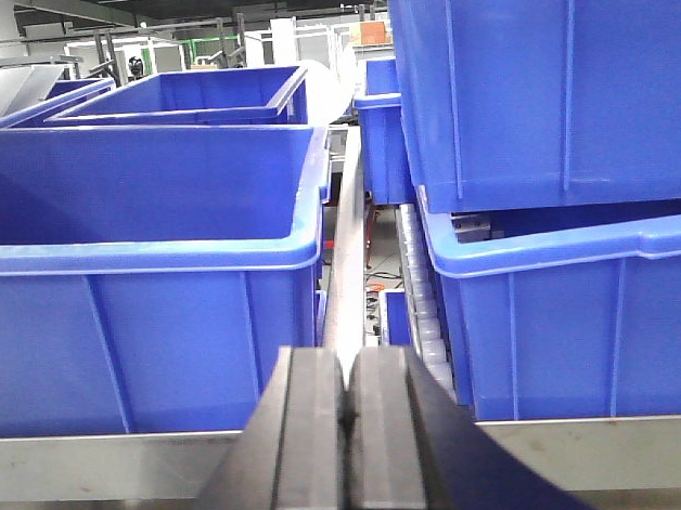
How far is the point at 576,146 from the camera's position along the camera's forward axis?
0.372m

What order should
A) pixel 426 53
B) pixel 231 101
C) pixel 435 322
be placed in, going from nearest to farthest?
pixel 426 53, pixel 435 322, pixel 231 101

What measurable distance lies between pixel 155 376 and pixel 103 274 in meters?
0.089

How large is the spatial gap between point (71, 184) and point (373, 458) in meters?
0.682

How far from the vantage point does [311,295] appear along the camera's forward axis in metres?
0.375

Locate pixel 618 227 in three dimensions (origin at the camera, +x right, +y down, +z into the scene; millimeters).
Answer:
(173, -17, 336)

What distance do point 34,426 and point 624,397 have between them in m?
0.431

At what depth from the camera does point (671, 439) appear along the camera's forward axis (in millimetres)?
391

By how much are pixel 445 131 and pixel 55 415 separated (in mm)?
350

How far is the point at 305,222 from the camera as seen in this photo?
370 mm

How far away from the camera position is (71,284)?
348 millimetres

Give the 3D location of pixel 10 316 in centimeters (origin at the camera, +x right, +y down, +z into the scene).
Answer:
(-21.7, 4.1, 35.7)

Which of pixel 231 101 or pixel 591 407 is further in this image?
pixel 231 101

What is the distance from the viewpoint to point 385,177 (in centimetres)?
79.5

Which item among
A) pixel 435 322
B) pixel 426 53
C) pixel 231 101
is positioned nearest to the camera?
pixel 426 53

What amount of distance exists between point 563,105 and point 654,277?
0.126 m

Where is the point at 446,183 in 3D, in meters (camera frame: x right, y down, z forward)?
(0.076, -0.052, 0.387)

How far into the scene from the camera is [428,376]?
0.338ft

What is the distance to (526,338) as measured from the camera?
0.371 m

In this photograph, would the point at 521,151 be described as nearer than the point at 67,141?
Yes

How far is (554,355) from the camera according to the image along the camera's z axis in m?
0.376

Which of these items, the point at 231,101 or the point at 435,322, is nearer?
the point at 435,322

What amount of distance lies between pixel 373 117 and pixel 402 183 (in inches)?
4.35
